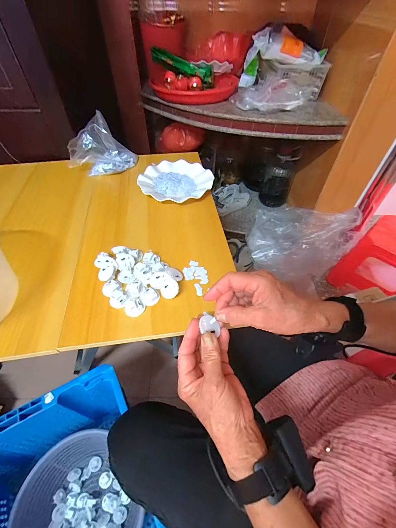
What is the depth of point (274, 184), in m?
1.278
